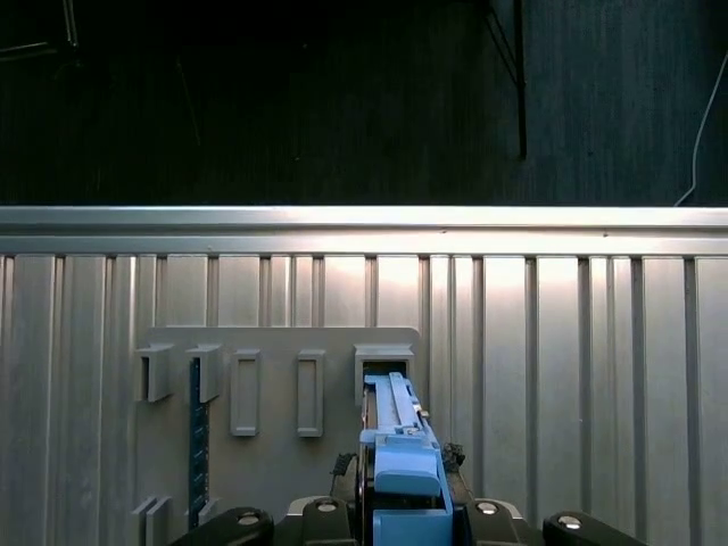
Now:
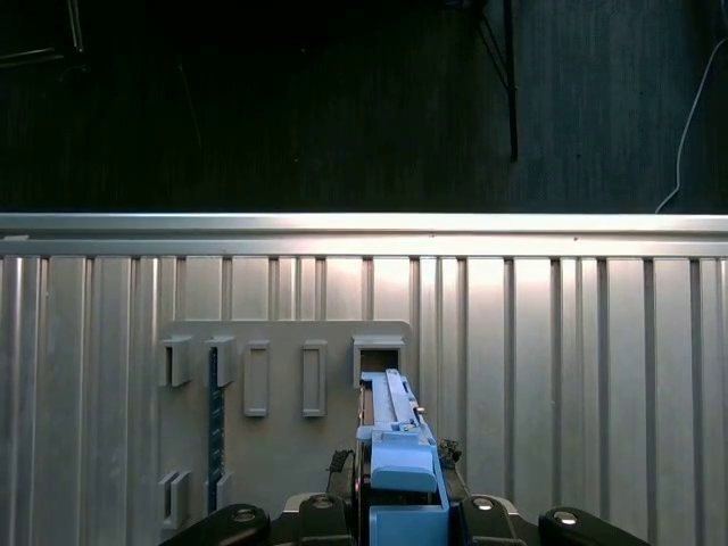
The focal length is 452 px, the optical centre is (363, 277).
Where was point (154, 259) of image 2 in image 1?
[131, 258]
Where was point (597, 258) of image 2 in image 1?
[631, 257]
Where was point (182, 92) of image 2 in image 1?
[179, 89]
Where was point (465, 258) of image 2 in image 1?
[482, 257]
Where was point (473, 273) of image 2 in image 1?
[491, 274]
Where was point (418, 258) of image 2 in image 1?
[428, 257]
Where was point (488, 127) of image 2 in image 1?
[496, 125]
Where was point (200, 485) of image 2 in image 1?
[181, 514]
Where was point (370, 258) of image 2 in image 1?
[374, 257]
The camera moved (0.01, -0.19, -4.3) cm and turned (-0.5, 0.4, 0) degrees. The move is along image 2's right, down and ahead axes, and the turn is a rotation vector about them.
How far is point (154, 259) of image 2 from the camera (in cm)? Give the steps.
In image 1: (131, 258)
Lens distortion: small
Corrected for the turn = (131, 258) rotated by (0.5, -0.4, 0) degrees = (127, 254)
Shift in x = 127 - 154 = -27 px
Pixels from centre = 127 - 363 = -236 px
Depth = (focal length * move right - pixels from centre * move ahead) / shift = (452 * 0.01 - (-236) * (-4.3)) / (-27) = (4.52 - 1014.8) / (-27) = -1010.28 / (-27) = 37.4 cm
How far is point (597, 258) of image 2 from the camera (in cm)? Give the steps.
In image 1: (631, 257)
Lens distortion: small
Corrected for the turn = (631, 257) rotated by (0.5, -0.4, 0) degrees = (627, 253)
Shift in x = 627 - 597 = 30 px
Pixels from centre = 627 - 363 = 264 px
Depth = (focal length * move right - pixels from centre * move ahead) / shift = (452 * 0.01 - 264 * (-4.3)) / 30 = (4.52 - (-1135.2)) / 30 = 1139.72 / 30 = 38.0 cm
